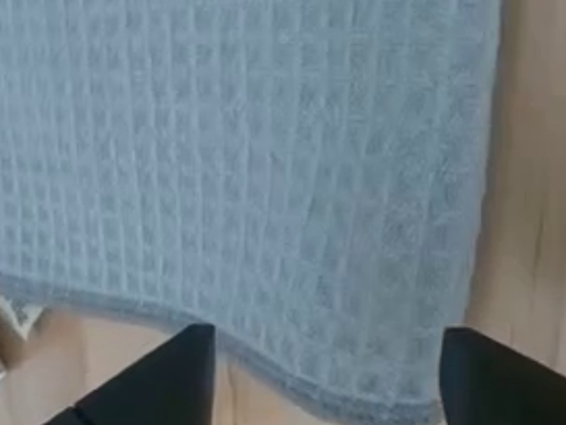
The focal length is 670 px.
[INFO] the spot at [508, 394] depth: 83 millimeters
[INFO] the spot at [332, 407] depth: 163 millimeters
[INFO] the spot at [189, 119] depth: 163 millimeters
